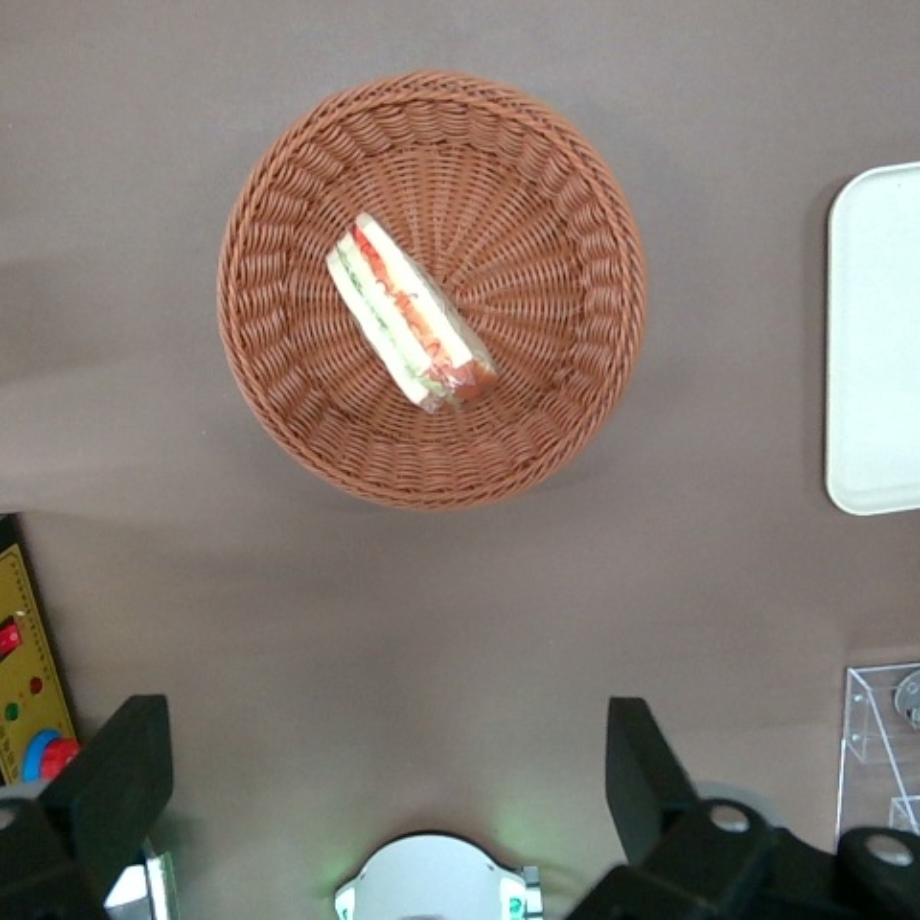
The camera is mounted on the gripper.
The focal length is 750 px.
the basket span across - 289 millimetres.
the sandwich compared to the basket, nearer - The sandwich.
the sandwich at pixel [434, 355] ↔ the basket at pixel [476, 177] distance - 154 millimetres.
